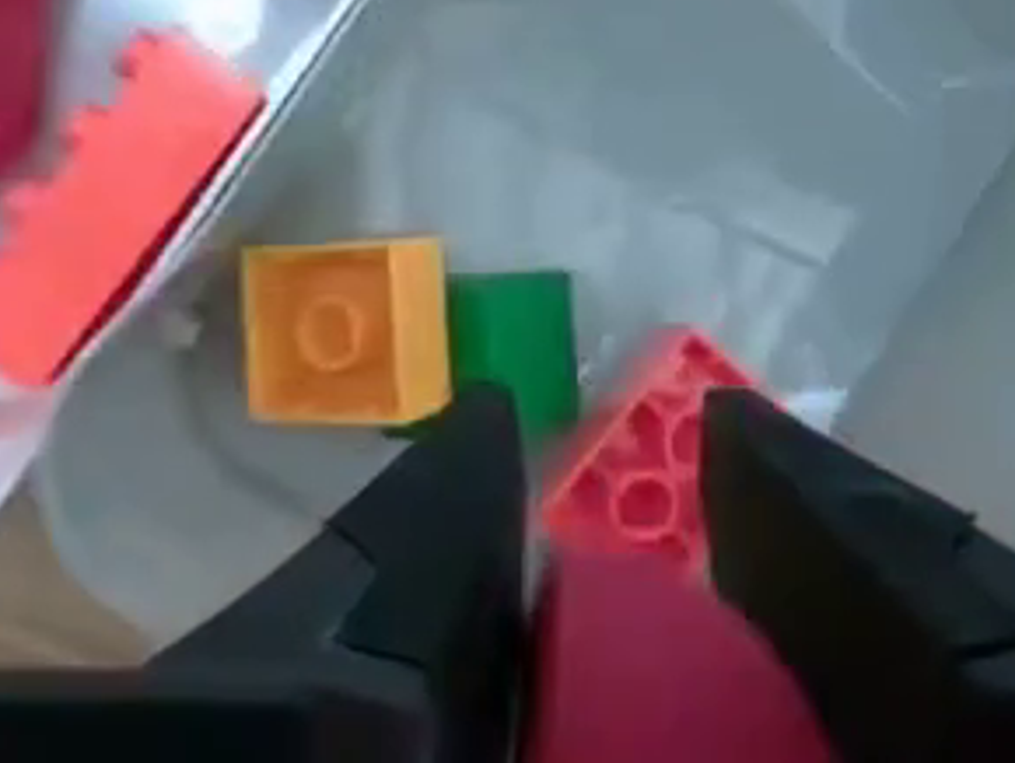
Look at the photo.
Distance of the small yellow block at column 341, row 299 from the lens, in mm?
201 millimetres

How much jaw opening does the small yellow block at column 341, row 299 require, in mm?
37 millimetres

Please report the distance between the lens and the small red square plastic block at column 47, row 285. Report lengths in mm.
186 millimetres

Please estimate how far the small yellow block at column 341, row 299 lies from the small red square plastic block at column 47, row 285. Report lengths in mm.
49 millimetres

